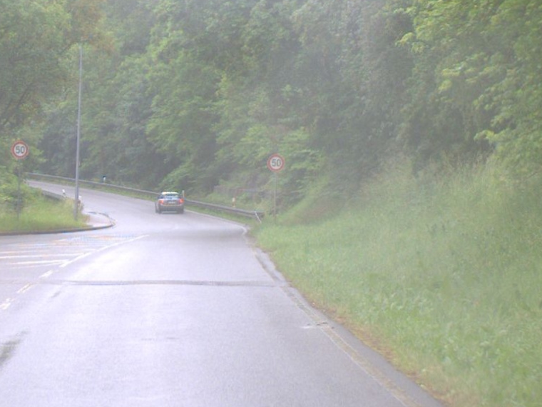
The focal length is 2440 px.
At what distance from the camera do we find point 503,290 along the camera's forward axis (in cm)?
2697

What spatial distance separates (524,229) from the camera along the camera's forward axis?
3528 cm

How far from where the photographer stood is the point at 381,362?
19.0 meters

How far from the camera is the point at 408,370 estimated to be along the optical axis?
731 inches

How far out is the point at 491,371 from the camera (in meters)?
17.8

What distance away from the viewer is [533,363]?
18.1m

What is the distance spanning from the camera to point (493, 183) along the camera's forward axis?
1765 inches

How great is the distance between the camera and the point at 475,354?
19018 millimetres

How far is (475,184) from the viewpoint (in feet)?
160
